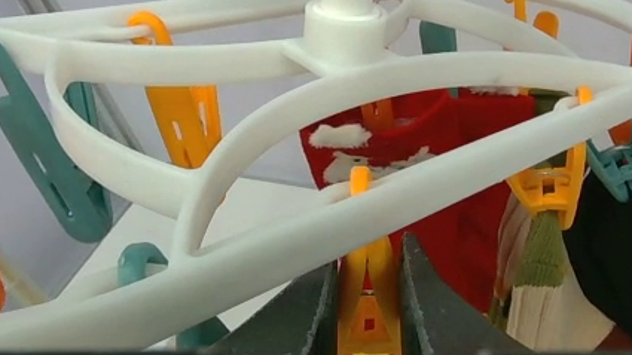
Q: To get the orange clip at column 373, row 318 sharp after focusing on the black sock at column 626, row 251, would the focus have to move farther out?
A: no
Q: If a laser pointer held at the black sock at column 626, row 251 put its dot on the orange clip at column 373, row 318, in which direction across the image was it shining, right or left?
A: left
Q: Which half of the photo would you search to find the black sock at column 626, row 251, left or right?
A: right
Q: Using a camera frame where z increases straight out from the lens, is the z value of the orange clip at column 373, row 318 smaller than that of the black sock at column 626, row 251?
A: yes
